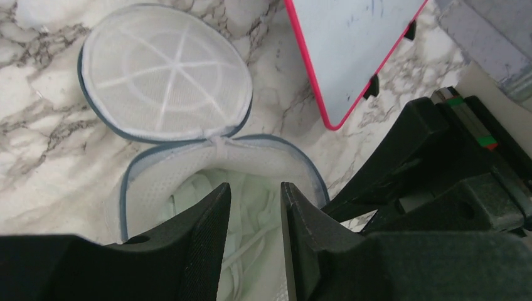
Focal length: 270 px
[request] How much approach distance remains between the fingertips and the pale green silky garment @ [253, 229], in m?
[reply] 0.043
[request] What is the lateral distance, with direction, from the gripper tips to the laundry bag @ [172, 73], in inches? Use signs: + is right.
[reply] -3.4
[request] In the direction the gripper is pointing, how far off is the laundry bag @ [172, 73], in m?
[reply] 0.154
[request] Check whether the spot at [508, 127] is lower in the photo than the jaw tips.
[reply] no
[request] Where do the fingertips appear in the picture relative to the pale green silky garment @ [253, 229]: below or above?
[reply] above
